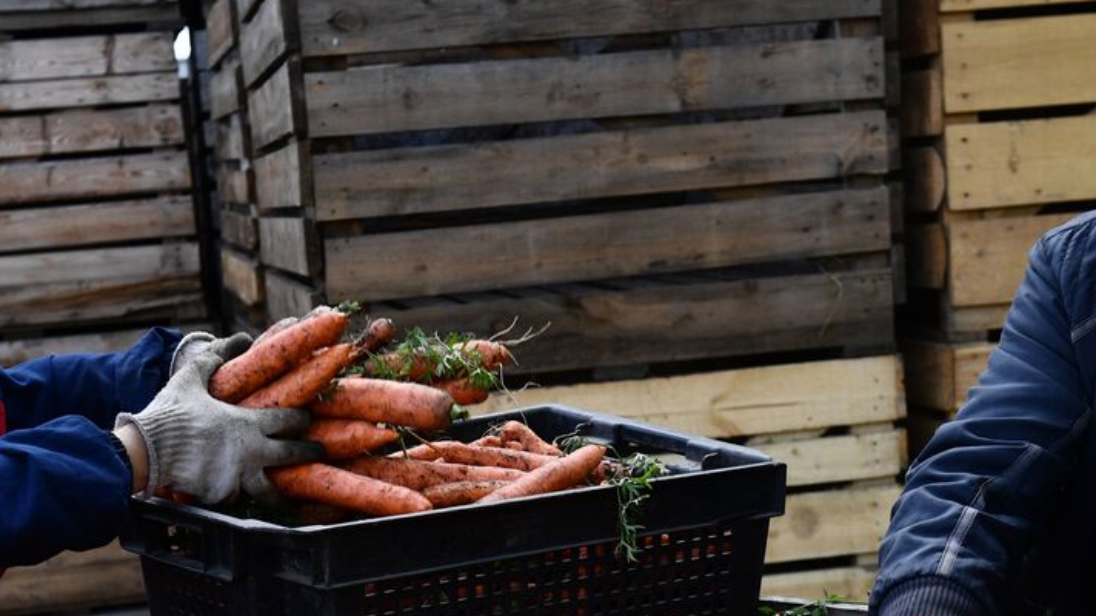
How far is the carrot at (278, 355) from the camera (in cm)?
359.6
